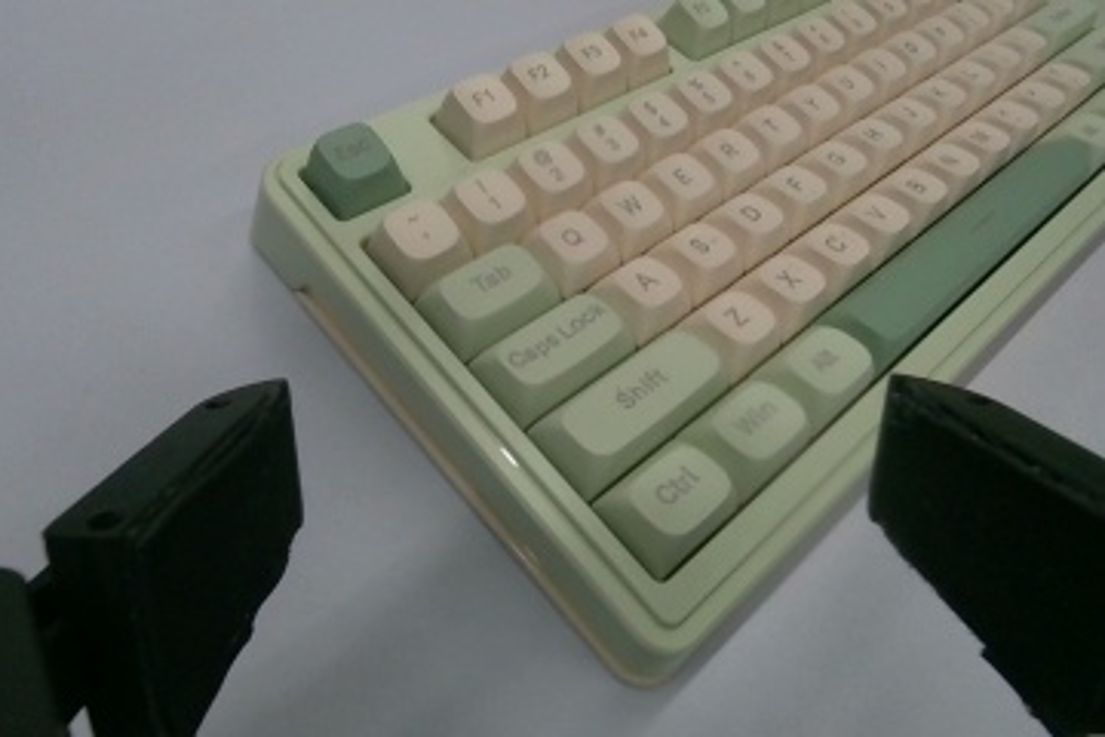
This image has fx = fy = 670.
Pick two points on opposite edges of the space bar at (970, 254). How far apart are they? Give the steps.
True span ≈ 1.8 cm
Edge pixels: (942, 220), (987, 274)
Span in the image = √((987 - 942)² + (274 - 220)²) = 70 px
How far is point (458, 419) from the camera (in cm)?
13.1
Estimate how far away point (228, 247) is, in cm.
18.4
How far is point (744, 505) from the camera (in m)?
0.12
